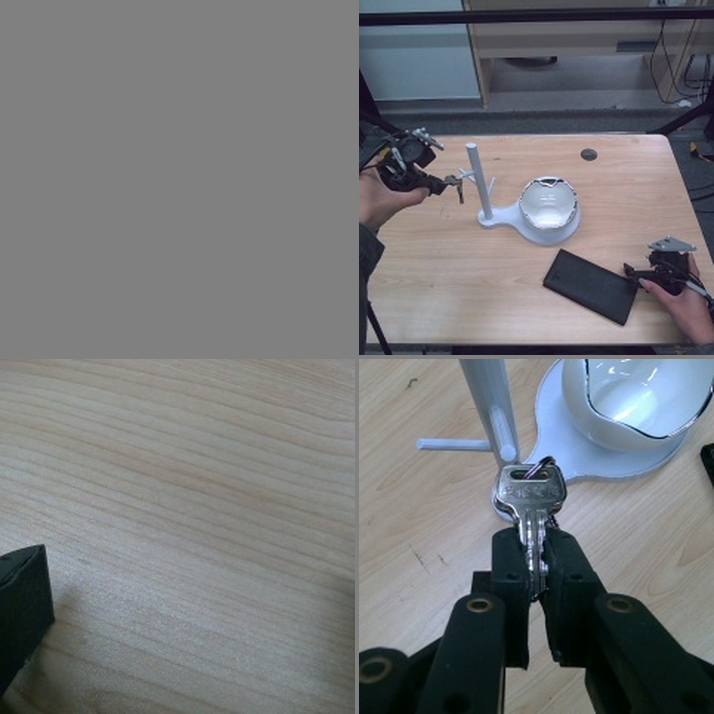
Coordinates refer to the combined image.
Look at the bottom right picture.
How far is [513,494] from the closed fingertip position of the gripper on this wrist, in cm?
2.6

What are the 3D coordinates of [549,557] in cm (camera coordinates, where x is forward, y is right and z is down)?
(9.8, 0.3, 0.6)

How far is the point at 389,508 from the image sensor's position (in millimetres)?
352

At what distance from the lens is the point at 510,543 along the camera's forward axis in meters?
0.106

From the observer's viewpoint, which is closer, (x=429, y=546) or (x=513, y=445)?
(x=513, y=445)

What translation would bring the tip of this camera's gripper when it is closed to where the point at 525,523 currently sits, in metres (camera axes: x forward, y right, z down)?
(0.003, -0.001, -0.011)

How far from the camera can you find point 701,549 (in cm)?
34.4

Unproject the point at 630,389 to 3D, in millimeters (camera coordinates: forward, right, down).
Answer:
(358, 100, -159)

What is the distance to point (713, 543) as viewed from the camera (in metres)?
0.345

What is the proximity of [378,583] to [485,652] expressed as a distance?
324 mm

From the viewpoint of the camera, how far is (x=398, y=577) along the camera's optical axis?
1.109ft

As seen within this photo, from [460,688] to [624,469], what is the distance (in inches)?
12.86

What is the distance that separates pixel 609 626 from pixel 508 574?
2.8 cm

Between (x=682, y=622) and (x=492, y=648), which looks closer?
(x=492, y=648)

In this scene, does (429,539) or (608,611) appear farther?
(429,539)

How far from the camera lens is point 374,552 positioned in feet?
1.124

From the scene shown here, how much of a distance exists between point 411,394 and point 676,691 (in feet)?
1.374

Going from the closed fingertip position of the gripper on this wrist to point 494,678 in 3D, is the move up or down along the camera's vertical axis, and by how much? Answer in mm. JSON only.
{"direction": "down", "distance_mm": 18}

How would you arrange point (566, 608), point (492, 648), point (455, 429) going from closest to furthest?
point (492, 648)
point (566, 608)
point (455, 429)

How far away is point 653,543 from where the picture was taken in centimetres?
34.5

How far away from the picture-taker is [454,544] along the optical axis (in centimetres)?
34.5

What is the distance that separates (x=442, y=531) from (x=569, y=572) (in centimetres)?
28.7

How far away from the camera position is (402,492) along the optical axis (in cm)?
35.5

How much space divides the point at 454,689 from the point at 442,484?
33.2 centimetres

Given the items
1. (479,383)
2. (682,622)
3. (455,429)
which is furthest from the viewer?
(455,429)

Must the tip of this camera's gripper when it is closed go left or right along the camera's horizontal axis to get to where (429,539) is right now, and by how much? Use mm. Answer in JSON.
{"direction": "left", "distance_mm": 116}

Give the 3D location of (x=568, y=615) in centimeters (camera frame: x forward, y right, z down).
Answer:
(8.3, 0.8, 2.0)
